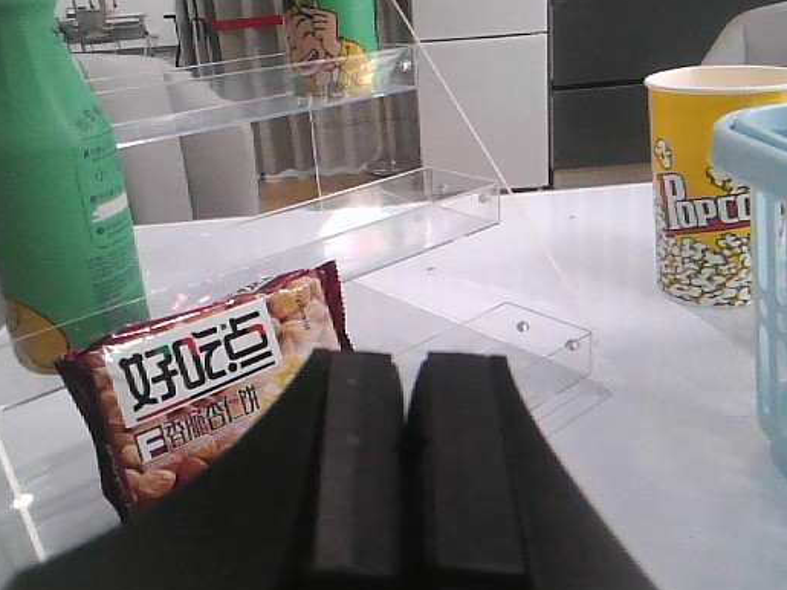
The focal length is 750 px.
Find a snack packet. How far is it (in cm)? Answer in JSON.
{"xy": [168, 390], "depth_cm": 33.9}
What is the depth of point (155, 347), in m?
0.339
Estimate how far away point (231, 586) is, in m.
0.061
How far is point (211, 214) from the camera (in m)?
1.692
